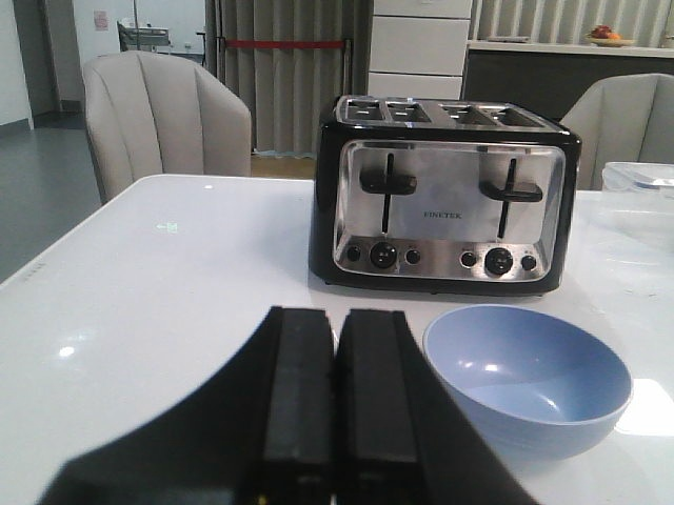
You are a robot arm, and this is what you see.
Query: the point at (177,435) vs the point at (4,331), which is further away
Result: The point at (4,331).
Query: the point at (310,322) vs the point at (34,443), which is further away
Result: The point at (34,443).
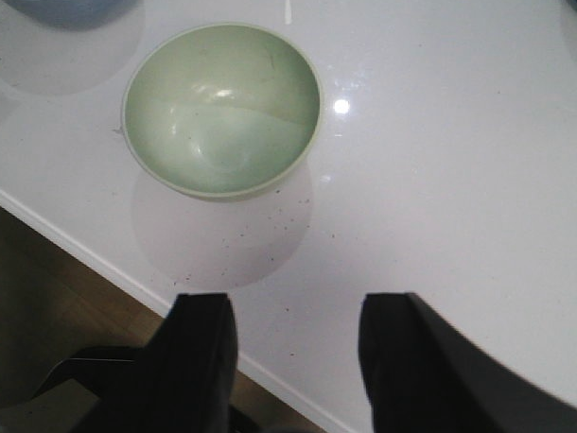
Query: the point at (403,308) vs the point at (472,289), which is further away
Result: The point at (472,289).
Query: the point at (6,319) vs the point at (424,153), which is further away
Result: The point at (6,319).
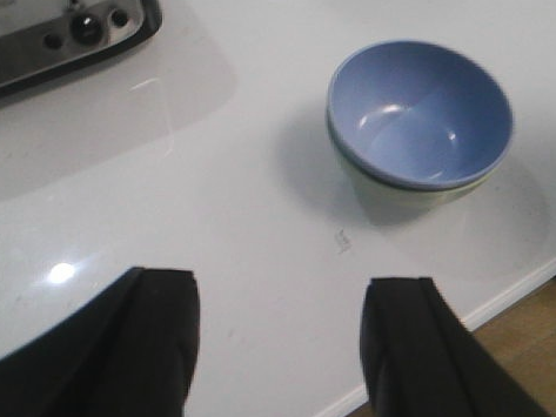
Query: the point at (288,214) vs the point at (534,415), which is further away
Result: The point at (288,214).
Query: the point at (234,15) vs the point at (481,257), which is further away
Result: The point at (234,15).
